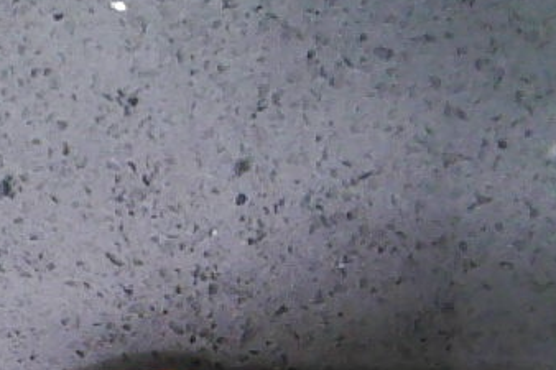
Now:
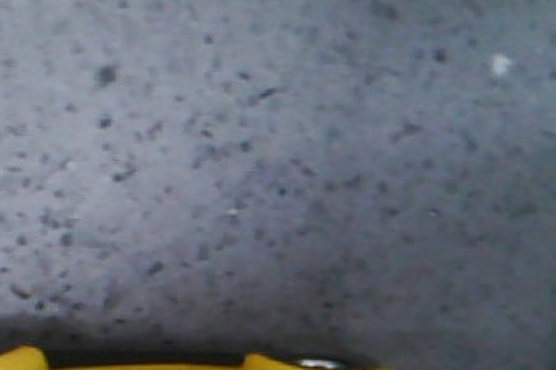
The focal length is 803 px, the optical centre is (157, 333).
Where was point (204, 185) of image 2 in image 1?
[318, 245]
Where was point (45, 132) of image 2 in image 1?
[196, 209]
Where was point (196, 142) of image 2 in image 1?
[311, 213]
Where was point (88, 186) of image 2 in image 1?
[228, 248]
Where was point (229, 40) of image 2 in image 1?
[334, 138]
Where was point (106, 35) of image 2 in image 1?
[242, 138]
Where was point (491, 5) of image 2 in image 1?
[541, 105]
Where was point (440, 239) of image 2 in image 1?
[513, 285]
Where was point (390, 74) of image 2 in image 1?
[463, 159]
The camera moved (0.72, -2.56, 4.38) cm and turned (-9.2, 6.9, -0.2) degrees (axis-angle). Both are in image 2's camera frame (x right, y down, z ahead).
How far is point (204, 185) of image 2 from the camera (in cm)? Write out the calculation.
In image 1: (318, 245)
Lens distortion: small
Corrected for the turn = (318, 245) rotated by (9.2, -6.9, 0.2) degrees = (223, 114)
Shift in y = 114 - 185 = -71 px
Pixels from centre = 114 - 333 = -219 px
Depth = (focal length * move down - pixels from centre * move ahead) / shift = (803 * (-2.56) - (-219) * 4.38) / (-71) = (-2055.68 - (-959.22)) / (-71) = -1096.46 / (-71) = 15.4 cm
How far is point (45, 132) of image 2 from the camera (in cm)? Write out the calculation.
In image 1: (196, 209)
Lens distortion: small
Corrected for the turn = (196, 209) rotated by (9.2, -6.9, 0.2) degrees = (99, 72)
Shift in y = 72 - 132 = -60 px
Pixels from centre = 72 - 333 = -261 px
Depth = (focal length * move down - pixels from centre * move ahead) / shift = (803 * (-2.56) - (-261) * 4.38) / (-60) = (-2055.68 - (-1143.18)) / (-60) = -912.5 / (-60) = 15.2 cm
